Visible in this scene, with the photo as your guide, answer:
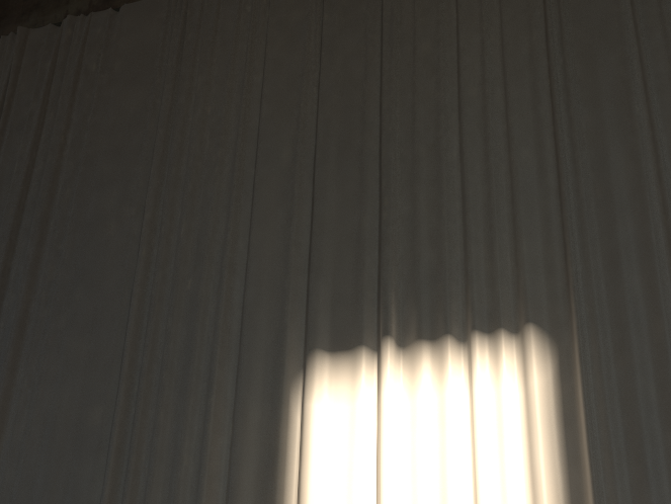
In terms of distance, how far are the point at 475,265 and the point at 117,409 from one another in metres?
2.93

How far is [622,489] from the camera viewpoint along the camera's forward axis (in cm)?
532

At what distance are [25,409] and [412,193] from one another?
140 inches

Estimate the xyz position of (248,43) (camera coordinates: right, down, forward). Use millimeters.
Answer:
(-781, -1863, 8650)

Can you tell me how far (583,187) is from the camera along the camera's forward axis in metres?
6.64

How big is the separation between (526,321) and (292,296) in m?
1.84

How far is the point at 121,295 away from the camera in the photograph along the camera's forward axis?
296 inches

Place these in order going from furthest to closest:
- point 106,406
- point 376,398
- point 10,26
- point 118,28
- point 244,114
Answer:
1. point 10,26
2. point 118,28
3. point 244,114
4. point 106,406
5. point 376,398

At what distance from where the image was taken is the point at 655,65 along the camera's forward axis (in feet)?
23.2

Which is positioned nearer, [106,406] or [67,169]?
[106,406]

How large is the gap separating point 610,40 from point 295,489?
4.30 m

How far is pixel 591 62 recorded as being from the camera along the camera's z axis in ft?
23.9

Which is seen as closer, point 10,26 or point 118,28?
point 118,28

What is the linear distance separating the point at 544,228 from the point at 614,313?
0.90 metres

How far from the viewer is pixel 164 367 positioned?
695cm

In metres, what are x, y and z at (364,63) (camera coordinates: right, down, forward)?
(0.26, -1.59, 8.09)

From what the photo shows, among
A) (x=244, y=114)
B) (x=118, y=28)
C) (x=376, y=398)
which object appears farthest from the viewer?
(x=118, y=28)

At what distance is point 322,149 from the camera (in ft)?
25.1

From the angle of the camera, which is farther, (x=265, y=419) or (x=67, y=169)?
(x=67, y=169)

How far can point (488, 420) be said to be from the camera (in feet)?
19.3

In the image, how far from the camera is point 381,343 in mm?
6419

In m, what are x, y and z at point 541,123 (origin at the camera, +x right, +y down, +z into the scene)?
(1.60, -0.98, 7.10)

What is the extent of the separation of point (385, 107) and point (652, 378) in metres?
3.25
